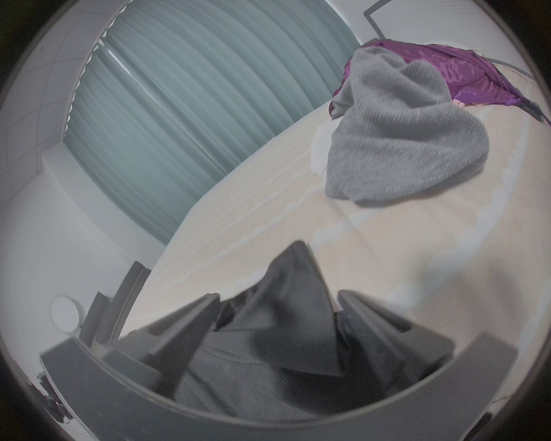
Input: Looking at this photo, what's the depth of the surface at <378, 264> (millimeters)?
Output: The surface at <378, 264> sits about 86 millimeters away.
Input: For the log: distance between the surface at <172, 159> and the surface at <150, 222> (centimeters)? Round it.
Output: Around 114 centimeters.
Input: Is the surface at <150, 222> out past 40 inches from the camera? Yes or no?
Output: Yes.
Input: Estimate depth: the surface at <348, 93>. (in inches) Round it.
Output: Roughly 6 inches.
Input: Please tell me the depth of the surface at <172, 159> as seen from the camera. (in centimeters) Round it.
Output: It's roughly 127 centimeters from the lens.
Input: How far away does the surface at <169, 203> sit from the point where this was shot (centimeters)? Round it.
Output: Roughly 160 centimeters.
